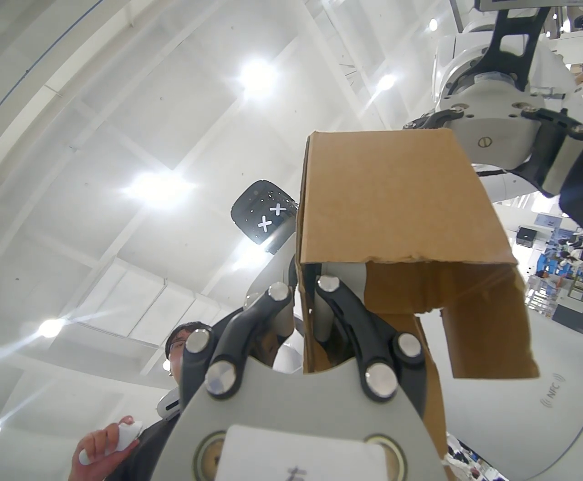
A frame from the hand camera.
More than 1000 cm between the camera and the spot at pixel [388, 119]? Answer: No
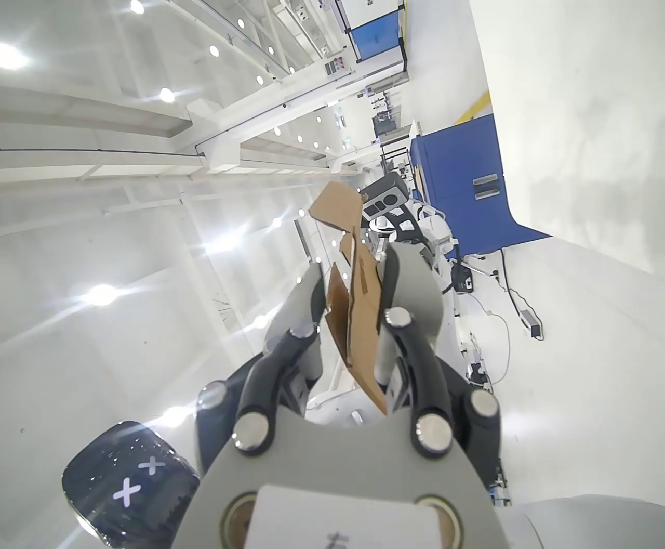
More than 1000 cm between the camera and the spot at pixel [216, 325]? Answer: No
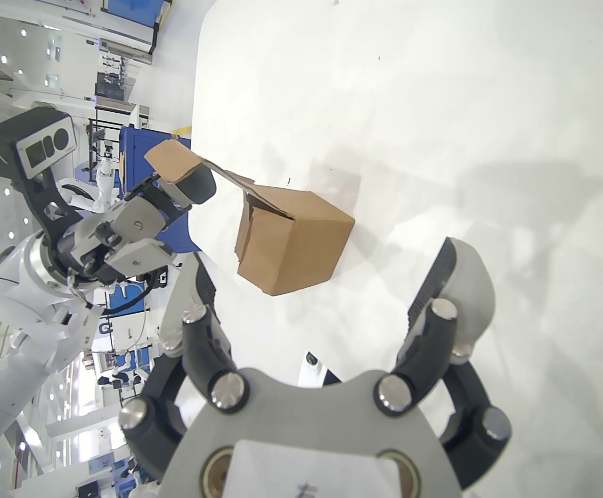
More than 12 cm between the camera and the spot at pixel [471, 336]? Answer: No
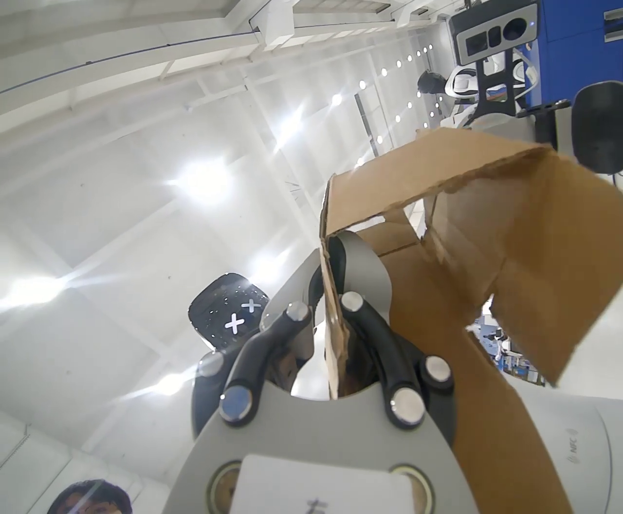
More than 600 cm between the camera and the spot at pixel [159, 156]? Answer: No
